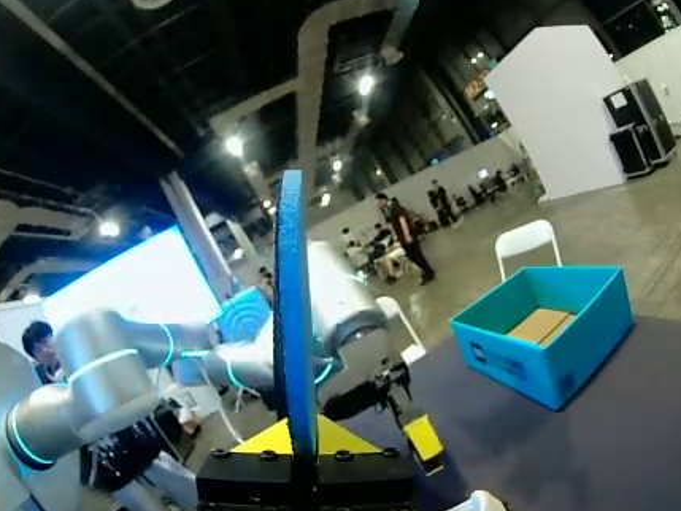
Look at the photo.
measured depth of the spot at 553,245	172.1 cm
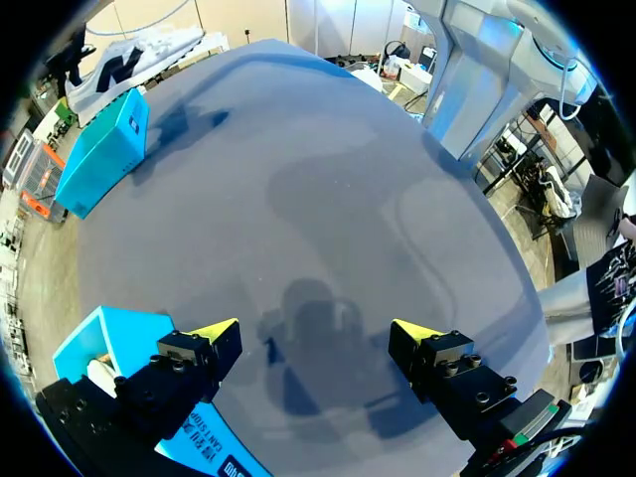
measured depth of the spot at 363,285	28.5 cm
